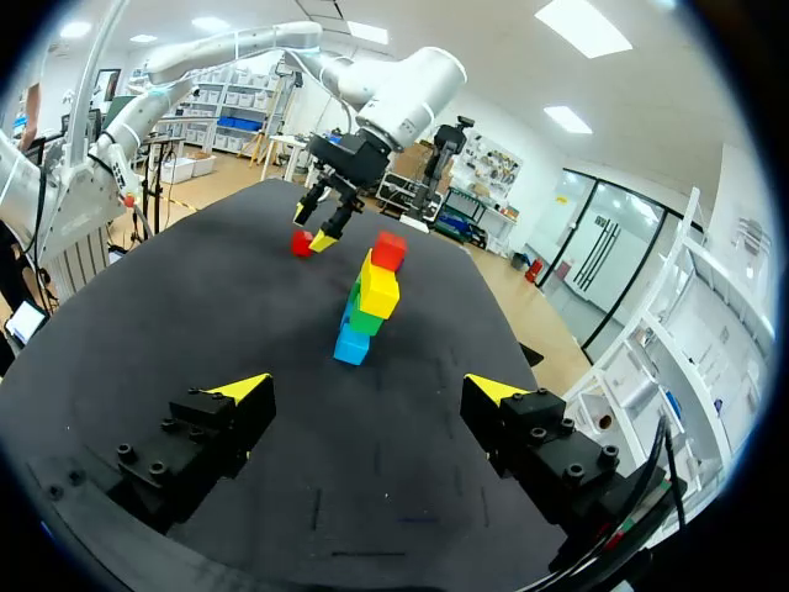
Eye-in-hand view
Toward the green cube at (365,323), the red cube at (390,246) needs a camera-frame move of 2.6 centimeters to the left, 8.2 centimeters down and 1.0 centimeters back.
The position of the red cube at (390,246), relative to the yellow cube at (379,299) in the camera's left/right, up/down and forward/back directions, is 1.2 centimeters to the right, 5.5 centimeters up and 2.8 centimeters forward.
